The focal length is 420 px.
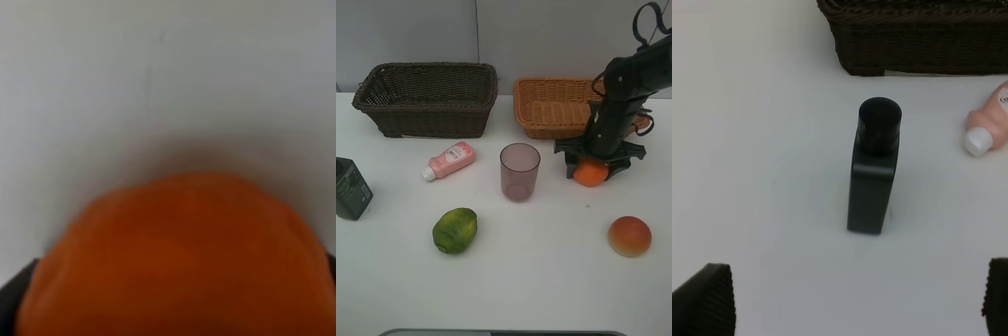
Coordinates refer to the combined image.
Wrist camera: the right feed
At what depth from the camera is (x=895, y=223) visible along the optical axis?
1.346 feet

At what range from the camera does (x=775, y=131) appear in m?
0.475

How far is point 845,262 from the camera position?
0.385 meters

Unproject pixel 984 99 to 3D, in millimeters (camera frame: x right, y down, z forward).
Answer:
(176, -83, 518)

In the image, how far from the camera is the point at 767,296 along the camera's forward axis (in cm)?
36.5

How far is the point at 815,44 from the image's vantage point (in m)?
0.565

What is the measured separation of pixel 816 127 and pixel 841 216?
11.9 cm

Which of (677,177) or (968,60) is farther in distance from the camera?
(968,60)

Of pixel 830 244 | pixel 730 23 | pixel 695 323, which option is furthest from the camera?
pixel 730 23

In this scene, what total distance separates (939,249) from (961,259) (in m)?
0.022

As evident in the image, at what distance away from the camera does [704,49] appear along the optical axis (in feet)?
1.802

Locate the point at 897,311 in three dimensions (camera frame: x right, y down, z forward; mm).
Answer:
(49, 122, 360)

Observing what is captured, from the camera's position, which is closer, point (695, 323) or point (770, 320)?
point (695, 323)

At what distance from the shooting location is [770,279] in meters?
0.373

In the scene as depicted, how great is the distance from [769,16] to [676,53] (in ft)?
0.446

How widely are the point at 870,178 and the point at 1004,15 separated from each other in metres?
0.254

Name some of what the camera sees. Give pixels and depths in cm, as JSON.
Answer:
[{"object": "dark basket", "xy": [936, 49], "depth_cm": 49.3}, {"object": "dark green pump bottle", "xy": [873, 182], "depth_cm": 32.2}, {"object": "pink tube", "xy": [1005, 113], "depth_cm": 46.1}]

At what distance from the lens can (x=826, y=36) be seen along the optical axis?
57.5 cm
